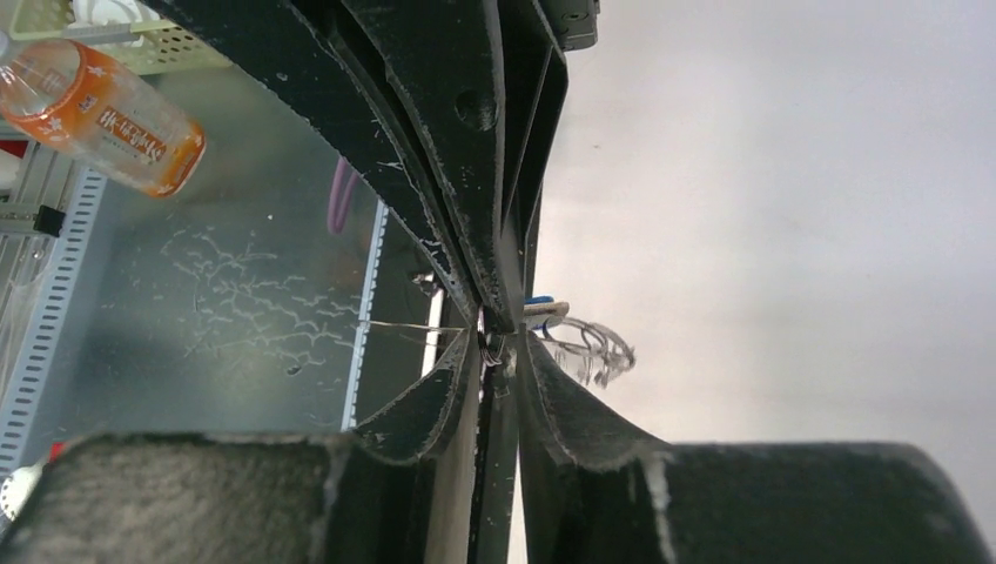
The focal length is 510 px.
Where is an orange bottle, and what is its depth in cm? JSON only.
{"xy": [105, 111], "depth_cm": 44.4}
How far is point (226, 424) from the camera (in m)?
0.48
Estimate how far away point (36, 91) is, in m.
0.41
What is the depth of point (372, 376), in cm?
47.3
